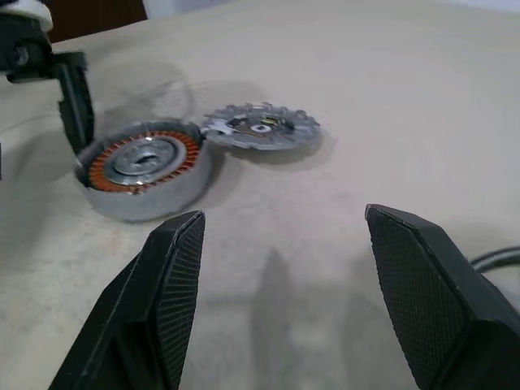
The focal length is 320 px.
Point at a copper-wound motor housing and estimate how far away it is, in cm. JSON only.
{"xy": [140, 174], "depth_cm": 20.4}
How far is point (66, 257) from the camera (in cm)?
18.0
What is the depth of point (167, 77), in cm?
36.4
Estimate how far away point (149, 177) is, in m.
0.199
